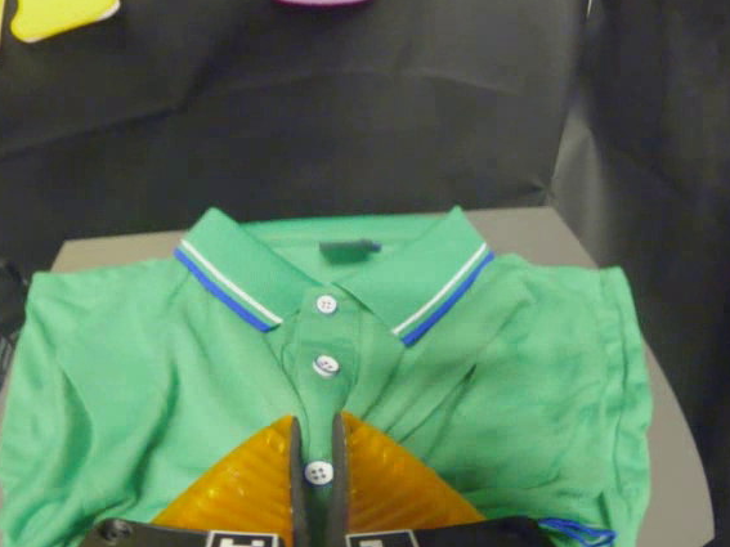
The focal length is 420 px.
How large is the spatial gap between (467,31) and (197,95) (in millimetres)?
365

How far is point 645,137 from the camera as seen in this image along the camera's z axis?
0.400 meters

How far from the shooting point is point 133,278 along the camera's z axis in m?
0.209

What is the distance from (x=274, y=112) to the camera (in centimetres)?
51.4

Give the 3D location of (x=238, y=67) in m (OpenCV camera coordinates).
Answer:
(-0.154, -0.298, 0.444)

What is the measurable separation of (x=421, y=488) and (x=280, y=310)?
0.123 m

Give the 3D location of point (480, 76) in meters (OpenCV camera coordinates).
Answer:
(0.161, -0.296, 0.477)

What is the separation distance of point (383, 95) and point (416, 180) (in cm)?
16.5

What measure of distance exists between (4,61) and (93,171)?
0.825ft

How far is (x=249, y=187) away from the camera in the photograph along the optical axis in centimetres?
60.5

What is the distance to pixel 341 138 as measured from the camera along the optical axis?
561 millimetres

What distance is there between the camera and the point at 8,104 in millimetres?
354

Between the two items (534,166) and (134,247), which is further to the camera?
(534,166)

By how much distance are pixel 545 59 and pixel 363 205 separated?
0.384 metres

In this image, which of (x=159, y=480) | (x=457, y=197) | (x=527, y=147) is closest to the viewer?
(x=159, y=480)

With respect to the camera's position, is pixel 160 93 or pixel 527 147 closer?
pixel 160 93

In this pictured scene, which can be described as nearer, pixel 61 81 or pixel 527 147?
pixel 61 81

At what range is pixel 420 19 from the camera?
423mm

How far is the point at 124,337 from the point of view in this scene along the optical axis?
0.575 ft

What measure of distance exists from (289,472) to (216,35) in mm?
515

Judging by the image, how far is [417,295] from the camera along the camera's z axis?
195mm

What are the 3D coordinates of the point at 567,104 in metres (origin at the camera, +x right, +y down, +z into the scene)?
(0.298, -0.270, 0.497)

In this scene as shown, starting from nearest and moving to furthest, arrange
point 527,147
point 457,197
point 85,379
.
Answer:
point 85,379 < point 527,147 < point 457,197
